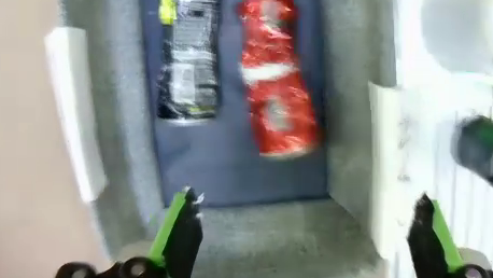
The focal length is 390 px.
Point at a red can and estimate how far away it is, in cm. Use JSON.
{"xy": [277, 75], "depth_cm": 30.1}
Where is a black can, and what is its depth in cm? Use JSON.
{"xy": [187, 53], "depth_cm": 29.7}
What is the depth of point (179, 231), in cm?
12.0
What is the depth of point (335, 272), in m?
0.29
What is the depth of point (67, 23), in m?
0.24
